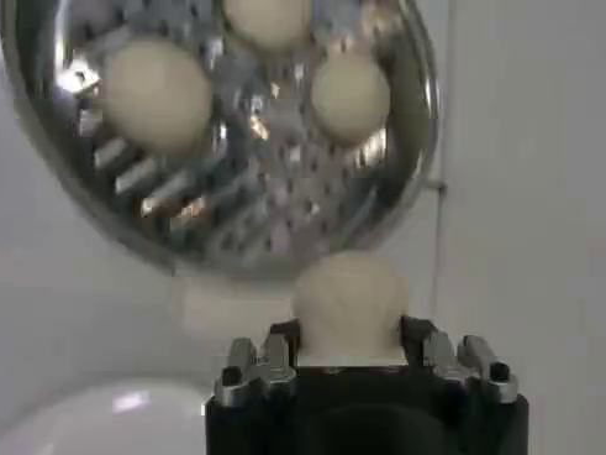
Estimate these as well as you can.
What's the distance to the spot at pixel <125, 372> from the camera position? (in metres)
That's 0.420m.
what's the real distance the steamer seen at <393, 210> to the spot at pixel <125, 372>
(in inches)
Straight line: 12.5in.
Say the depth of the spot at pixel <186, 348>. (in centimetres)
Estimated at 44.4cm.
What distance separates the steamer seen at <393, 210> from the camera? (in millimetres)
It's roughly 309mm from the lens.
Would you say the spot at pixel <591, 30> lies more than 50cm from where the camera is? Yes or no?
Yes.
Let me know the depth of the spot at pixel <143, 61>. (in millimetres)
The depth is 278mm.
